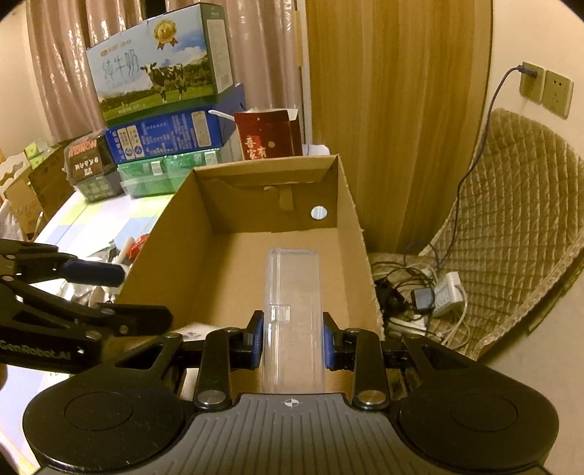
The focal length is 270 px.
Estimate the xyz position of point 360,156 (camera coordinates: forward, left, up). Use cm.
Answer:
(68.8, -18.6, 25.9)

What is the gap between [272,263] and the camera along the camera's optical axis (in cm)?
12.9

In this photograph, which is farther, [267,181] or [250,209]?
[250,209]

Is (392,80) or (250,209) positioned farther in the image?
(392,80)

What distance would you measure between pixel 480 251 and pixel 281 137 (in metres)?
0.53

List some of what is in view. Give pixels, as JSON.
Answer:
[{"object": "clear plastic case", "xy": [294, 292]}]

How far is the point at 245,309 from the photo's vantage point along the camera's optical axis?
33.8 cm

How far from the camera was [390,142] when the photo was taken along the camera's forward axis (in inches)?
25.74

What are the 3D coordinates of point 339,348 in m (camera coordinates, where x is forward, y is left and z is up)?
(0.095, -0.018, -0.035)

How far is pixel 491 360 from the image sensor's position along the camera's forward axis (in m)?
0.57

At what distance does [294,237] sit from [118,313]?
0.33 meters

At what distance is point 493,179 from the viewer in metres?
0.50

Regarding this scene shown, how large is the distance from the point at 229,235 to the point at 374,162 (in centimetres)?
47.4

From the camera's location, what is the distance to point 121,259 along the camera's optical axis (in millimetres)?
396

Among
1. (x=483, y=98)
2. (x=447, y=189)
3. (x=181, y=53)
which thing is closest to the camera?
(x=181, y=53)

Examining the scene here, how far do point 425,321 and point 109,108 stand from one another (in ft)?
2.85

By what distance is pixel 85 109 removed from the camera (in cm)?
117.5

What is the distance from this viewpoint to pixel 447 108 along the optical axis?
1.857 feet
